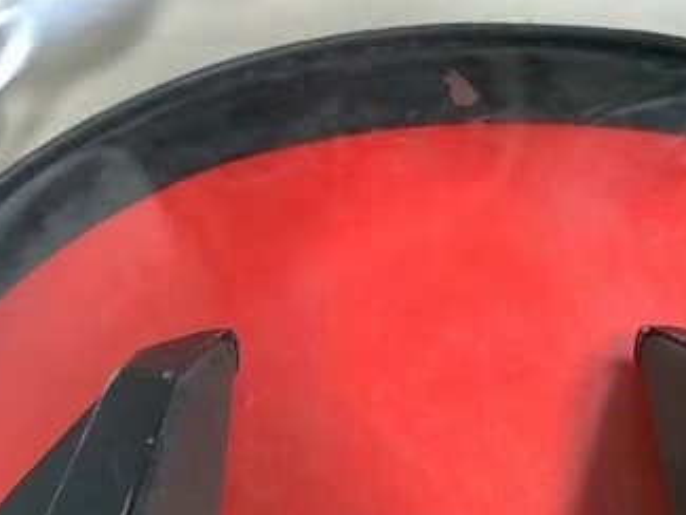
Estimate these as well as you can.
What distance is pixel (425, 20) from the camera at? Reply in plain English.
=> 16.5 cm or so.
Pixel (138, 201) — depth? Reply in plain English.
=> Estimated at 13.5 cm.
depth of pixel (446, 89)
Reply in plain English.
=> Looks like 14.0 cm.
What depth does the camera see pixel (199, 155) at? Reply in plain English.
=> Roughly 13.9 cm.
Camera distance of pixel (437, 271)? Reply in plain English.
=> 12.2 cm.
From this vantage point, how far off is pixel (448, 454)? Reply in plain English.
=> Estimated at 10.5 cm.
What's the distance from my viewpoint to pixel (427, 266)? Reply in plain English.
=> It's about 12.3 cm away.
